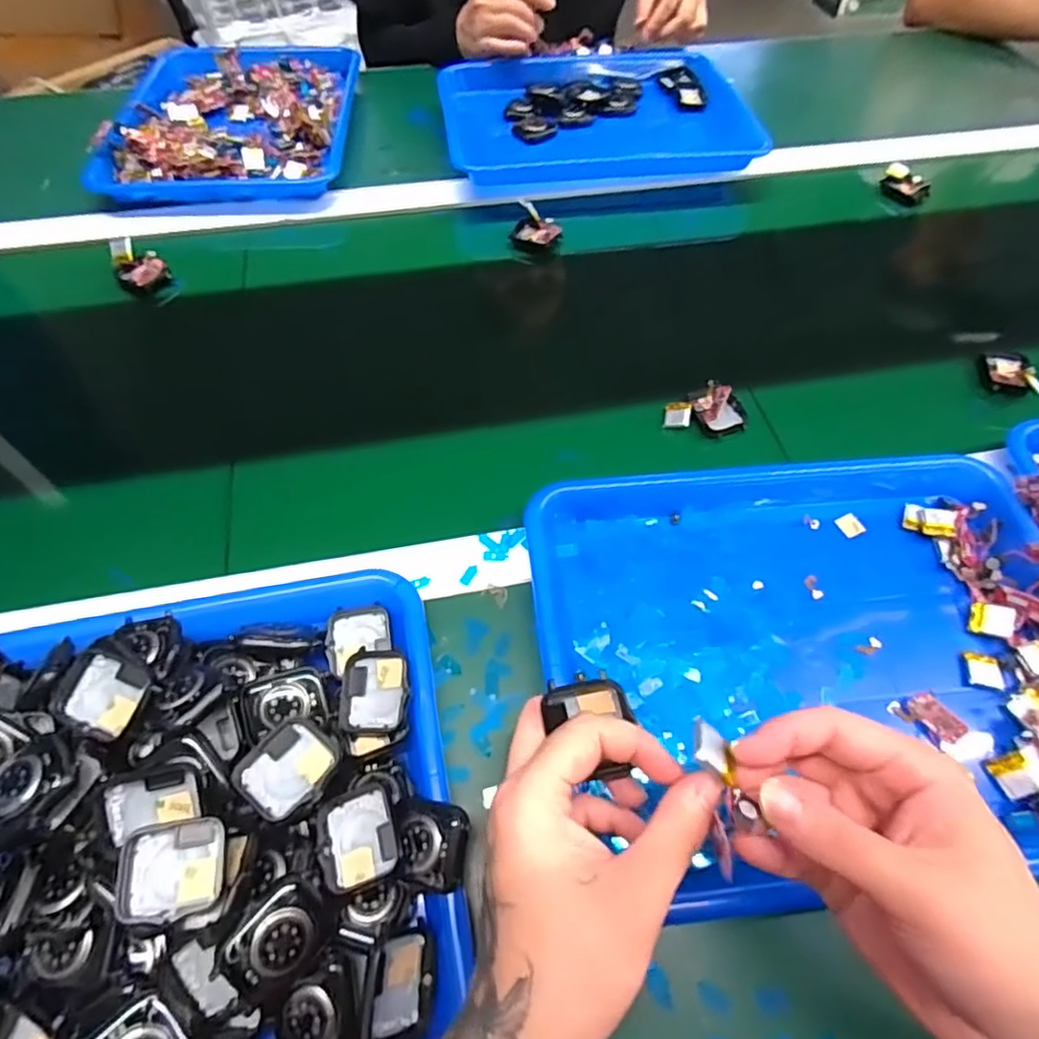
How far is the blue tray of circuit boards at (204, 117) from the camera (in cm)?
69.0
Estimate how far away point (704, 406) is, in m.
0.469
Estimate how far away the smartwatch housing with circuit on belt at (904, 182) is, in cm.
66.0
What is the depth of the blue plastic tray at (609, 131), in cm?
70.7
